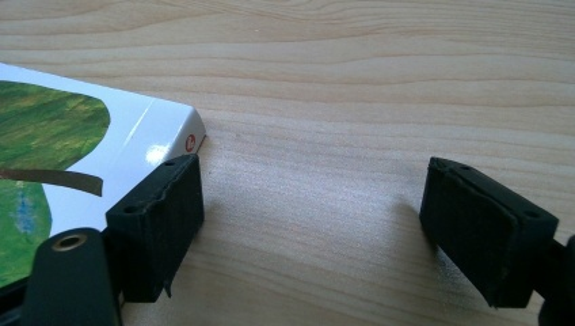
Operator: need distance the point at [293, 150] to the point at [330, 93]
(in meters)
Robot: About 0.033 m.
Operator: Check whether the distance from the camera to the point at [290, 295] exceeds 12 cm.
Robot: No.
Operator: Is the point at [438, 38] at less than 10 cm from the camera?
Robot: No.
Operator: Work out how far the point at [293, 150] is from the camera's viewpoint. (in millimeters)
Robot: About 115 mm.
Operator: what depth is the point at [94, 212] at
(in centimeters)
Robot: About 8.6 cm.
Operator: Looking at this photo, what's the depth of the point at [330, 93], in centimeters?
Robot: About 12.8 cm.
